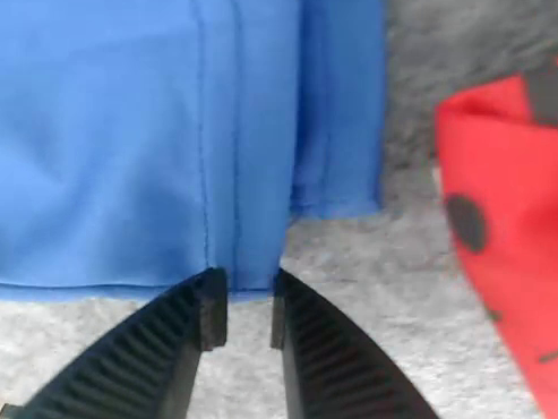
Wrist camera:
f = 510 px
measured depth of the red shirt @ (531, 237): 3.0 inches.
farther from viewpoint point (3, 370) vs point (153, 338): Point (3, 370).
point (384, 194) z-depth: 4.6 inches.
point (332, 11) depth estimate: 3.5 inches.
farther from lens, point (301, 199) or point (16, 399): Point (16, 399).
